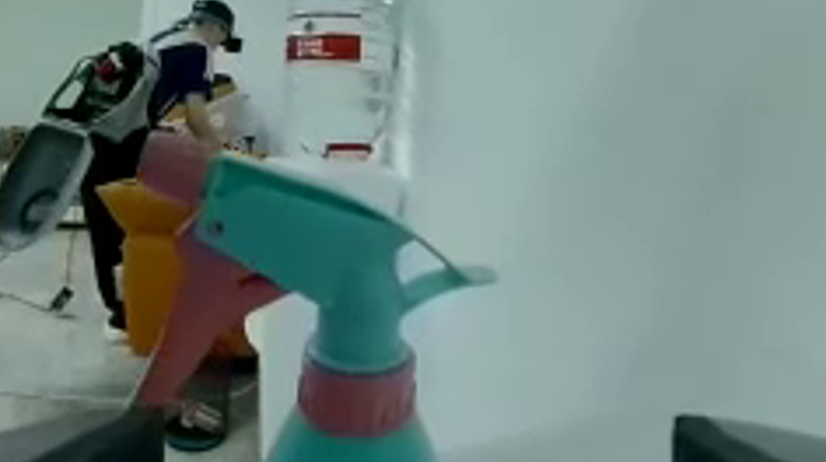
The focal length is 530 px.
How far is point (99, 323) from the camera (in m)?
1.941
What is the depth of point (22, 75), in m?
3.391
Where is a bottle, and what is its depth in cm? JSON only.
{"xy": [341, 33], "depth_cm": 106.4}
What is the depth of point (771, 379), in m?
0.334
